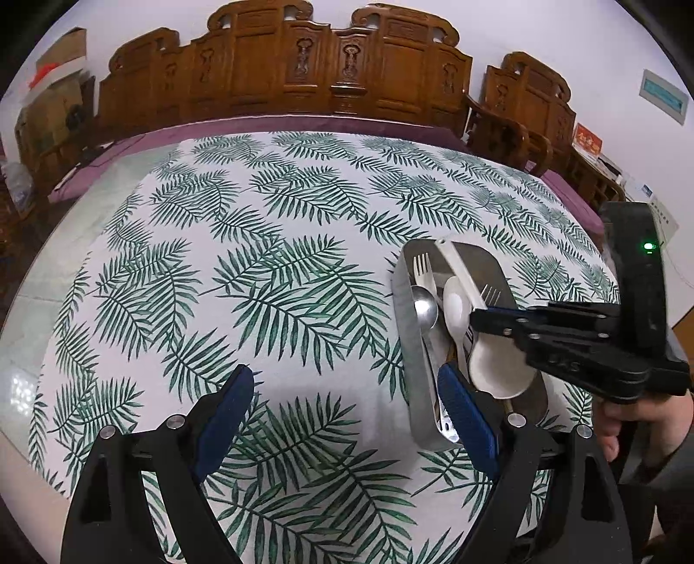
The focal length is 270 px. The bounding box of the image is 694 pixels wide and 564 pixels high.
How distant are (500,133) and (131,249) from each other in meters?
1.16

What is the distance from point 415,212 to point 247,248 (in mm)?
261

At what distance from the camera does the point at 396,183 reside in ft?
1.48

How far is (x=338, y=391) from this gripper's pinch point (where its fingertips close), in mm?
109

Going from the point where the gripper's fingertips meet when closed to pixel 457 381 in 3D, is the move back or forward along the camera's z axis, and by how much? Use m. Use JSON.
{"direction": "back", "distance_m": 0.026}

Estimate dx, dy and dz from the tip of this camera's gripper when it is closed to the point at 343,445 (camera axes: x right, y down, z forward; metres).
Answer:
(-0.002, 0.091, 0.068)

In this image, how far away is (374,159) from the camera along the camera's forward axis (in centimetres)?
50.8

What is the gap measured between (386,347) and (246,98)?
4.320ft

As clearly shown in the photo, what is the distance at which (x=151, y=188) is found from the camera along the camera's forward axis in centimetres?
39.8

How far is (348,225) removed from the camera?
0.36 meters

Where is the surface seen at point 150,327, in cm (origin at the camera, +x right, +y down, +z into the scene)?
(-21.8, 3.6, 23.6)

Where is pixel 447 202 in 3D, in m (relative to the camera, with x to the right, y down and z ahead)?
(0.182, -0.167, 0.437)

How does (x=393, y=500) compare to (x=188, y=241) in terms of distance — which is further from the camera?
(x=188, y=241)

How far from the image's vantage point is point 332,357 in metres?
0.25

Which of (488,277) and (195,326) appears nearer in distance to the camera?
(195,326)

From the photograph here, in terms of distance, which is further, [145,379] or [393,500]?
[145,379]

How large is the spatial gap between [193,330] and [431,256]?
0.28 metres

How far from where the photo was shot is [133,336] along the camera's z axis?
22.6 cm

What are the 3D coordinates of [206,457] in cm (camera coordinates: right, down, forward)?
(-4.7, 5.5, 6.8)

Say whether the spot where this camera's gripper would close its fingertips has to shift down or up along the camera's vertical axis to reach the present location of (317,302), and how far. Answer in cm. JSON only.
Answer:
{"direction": "up", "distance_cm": 2.7}

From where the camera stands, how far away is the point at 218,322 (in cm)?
25.2

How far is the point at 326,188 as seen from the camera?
41.9 cm

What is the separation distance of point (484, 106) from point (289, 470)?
1.60 m

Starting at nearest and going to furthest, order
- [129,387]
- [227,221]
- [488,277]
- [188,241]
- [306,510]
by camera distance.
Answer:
[306,510], [129,387], [488,277], [188,241], [227,221]

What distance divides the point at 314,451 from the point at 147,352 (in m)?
0.20

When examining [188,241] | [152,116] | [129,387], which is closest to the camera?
[129,387]

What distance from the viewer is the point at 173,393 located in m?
0.20
